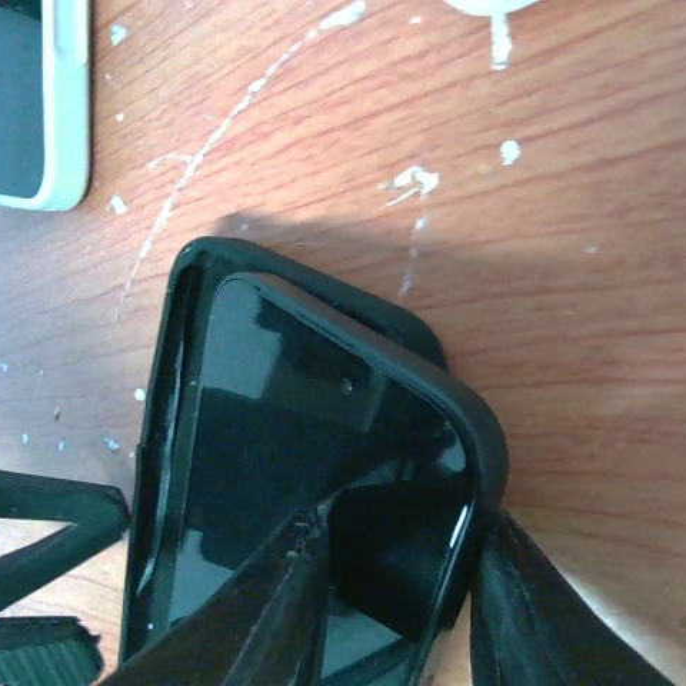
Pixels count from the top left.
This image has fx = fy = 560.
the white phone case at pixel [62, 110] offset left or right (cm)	left: 9.7
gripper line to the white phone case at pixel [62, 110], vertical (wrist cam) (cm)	up: 5.8
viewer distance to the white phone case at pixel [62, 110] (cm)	15.5
